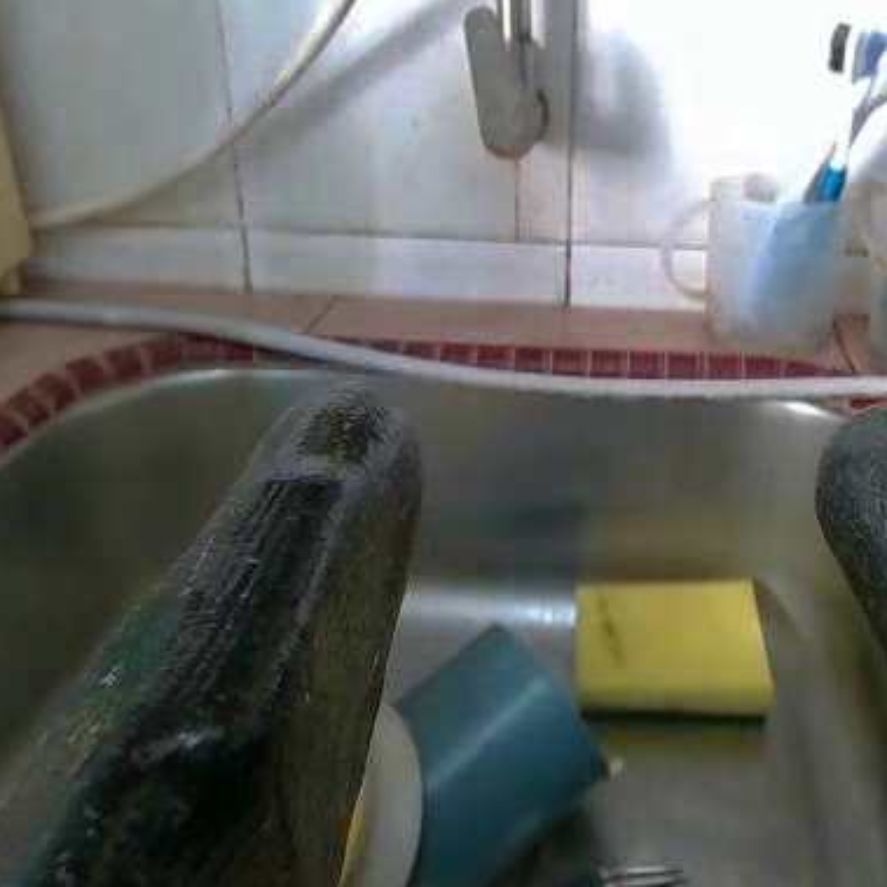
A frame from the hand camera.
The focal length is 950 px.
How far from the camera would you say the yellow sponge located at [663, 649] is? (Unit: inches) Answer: 18.2 in.
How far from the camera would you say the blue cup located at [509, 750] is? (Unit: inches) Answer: 14.5 in.
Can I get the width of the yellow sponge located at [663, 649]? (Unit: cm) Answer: 9.2 cm.
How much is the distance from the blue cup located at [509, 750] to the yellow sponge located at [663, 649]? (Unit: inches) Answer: 4.7 in.
